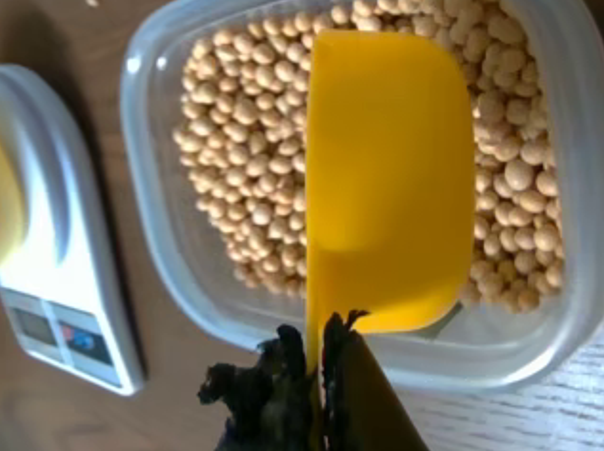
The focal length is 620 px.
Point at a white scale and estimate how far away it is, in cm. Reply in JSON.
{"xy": [60, 286], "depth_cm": 40.6}
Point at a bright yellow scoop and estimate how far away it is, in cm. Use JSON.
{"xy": [389, 111], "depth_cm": 11.5}
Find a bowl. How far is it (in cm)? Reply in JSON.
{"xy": [486, 349], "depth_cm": 15.3}
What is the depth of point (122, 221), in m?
0.38
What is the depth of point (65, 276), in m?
0.40
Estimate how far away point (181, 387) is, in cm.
37.8
